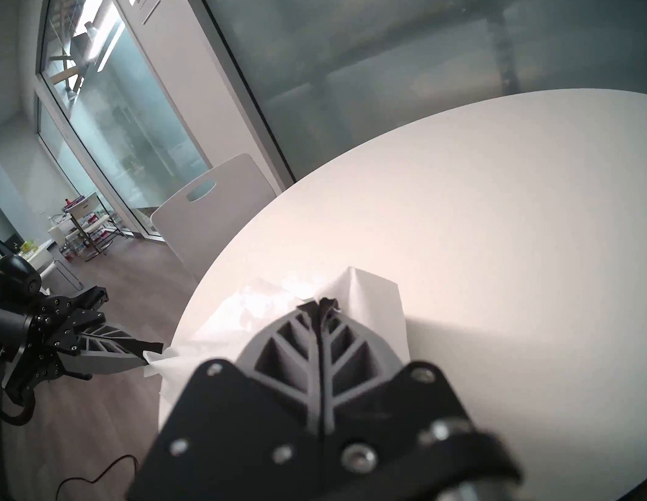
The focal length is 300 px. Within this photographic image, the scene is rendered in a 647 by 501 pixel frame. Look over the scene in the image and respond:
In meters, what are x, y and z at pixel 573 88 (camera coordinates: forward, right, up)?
(0.543, 0.561, 0.353)

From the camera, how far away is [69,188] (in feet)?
15.739

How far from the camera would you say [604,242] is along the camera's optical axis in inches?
10.01

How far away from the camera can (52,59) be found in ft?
7.502

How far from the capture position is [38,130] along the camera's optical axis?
4.242m

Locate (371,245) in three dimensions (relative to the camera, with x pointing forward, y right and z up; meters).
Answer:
(0.412, 0.067, 0.007)

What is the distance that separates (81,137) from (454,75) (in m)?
4.265

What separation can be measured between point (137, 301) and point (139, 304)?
67 mm

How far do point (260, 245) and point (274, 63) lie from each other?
34.05 inches

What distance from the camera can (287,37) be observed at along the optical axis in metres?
0.946

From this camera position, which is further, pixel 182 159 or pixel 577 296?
pixel 182 159

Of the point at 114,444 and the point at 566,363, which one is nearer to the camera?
the point at 566,363

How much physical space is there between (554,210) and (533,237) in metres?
0.056

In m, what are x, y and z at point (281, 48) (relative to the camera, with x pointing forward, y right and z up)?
(0.990, -0.152, 0.737)

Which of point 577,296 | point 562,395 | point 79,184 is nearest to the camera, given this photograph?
point 562,395

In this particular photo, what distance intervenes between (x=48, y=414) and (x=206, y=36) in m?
2.621

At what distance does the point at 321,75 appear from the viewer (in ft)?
3.261

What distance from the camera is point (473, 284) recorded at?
29.1cm

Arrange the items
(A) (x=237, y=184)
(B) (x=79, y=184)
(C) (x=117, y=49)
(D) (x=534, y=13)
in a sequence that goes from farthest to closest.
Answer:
(B) (x=79, y=184)
(C) (x=117, y=49)
(A) (x=237, y=184)
(D) (x=534, y=13)

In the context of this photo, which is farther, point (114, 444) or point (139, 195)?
point (139, 195)

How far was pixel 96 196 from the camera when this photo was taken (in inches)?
162.07

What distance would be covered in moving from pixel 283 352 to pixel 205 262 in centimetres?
105.1

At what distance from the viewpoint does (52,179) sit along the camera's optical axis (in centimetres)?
456.5
